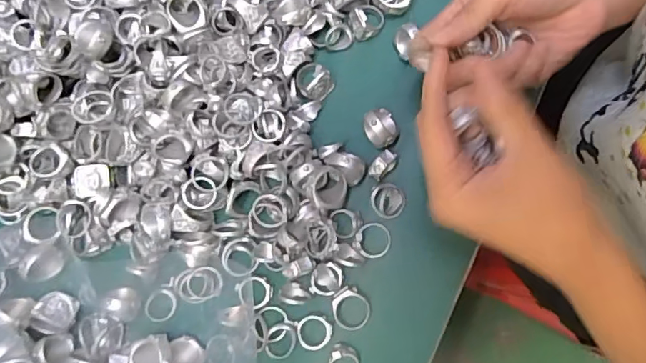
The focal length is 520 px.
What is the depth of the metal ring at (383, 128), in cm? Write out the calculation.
Endpoints: (370, 111), (388, 147)
True size ≈ 2.8 cm
Size in the image = √((388 - 370)² + (147 - 111)²) = 40 px
Distance from the camera = focal length × true size / size in the image = 520 × 2.8 / 40 = 36.4 cm
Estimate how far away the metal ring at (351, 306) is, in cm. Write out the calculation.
Endpoints: (351, 287), (351, 330)
True size ≈ 2.9 cm
Size in the image = 330 - 287 = 43 px
Distance from the camera = focal length × true size / size in the image = 520 × 2.9 / 43 = 35.1 cm
